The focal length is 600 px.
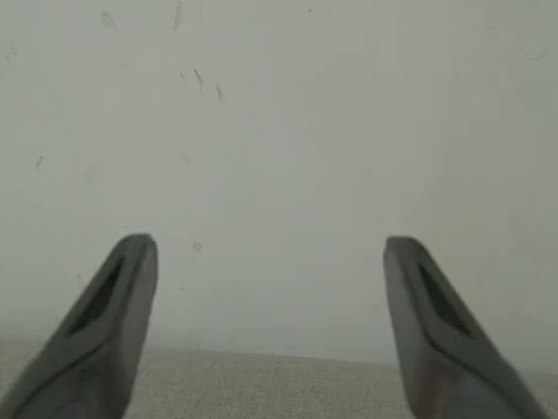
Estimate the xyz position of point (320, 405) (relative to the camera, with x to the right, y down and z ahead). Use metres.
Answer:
(0.028, 0.133, 0.418)

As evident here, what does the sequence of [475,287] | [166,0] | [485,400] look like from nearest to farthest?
[485,400] → [166,0] → [475,287]

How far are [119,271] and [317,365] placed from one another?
396mm

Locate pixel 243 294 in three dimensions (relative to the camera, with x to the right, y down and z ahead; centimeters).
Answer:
(-3.6, 8.4, 59.9)

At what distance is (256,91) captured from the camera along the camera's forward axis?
526 mm

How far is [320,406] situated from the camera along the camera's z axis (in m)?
0.418

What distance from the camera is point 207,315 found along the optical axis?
612mm

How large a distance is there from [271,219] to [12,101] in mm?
268

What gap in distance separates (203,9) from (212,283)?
264mm

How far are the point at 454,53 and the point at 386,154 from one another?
0.103 m

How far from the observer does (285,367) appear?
47.0 centimetres

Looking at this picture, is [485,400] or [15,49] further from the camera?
[15,49]

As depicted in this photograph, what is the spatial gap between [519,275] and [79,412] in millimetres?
544

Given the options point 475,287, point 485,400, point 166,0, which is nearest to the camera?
point 485,400

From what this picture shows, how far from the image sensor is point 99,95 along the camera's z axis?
54.3 cm

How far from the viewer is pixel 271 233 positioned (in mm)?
573

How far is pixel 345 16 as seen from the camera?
0.495 meters

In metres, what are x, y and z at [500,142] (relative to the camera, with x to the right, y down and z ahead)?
(0.192, -0.059, 0.520)

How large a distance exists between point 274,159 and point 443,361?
47.2 centimetres

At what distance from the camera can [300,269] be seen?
0.583m

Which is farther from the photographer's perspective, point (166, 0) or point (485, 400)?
point (166, 0)

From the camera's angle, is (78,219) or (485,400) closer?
(485,400)

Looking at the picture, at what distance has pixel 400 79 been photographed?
509 millimetres
